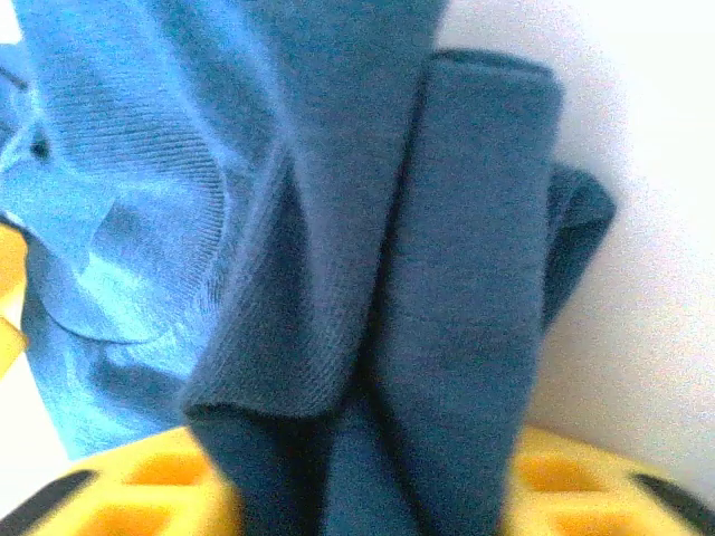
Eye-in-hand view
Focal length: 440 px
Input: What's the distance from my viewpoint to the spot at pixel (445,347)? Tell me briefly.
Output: Looks like 6.2 cm.
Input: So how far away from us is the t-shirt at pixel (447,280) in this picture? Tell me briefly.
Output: 6.1 cm.
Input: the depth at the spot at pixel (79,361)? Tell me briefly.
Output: I'd say 13.1 cm.
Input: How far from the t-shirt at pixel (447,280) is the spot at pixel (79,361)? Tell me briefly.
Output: Close to 12.2 cm.
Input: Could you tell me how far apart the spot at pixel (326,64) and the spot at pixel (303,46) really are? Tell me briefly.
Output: Best guess: 0.4 cm.
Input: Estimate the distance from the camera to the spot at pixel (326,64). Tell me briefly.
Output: 6.1 cm or so.
